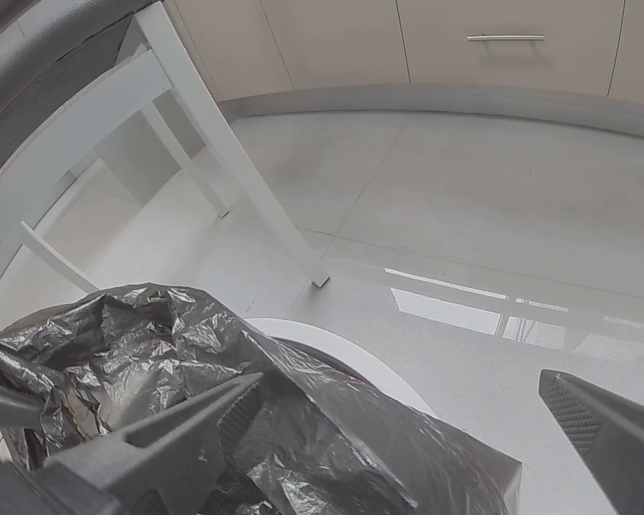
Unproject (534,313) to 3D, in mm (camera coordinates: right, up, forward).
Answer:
(278, -82, 312)

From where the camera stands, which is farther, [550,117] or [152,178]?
[152,178]

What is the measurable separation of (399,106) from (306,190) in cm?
37.3

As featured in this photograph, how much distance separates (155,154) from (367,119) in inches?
28.82

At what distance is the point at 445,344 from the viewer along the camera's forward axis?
0.35m

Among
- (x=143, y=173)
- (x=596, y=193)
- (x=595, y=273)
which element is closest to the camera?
(x=595, y=273)

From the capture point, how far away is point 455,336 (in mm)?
346

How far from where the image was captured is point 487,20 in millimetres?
381

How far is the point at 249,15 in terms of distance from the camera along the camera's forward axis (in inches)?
25.89

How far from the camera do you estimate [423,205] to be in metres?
0.50

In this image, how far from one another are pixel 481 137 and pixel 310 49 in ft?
1.66

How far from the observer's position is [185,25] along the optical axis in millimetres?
791

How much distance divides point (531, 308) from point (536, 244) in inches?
4.56

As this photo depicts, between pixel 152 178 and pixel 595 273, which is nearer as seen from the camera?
pixel 595 273

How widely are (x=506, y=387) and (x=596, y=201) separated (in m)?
0.37

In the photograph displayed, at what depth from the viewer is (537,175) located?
0.43 metres

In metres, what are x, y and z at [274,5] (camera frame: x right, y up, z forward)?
(-0.162, 0.637, 0.599)

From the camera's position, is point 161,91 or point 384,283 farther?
point 384,283

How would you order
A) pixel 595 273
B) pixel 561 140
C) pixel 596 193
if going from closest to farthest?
1. pixel 595 273
2. pixel 596 193
3. pixel 561 140

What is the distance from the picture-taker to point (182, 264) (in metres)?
0.67

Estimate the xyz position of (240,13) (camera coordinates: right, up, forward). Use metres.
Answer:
(-0.276, 0.674, 0.663)

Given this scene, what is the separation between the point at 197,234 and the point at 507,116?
2.746 feet

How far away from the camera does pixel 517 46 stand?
38.4cm
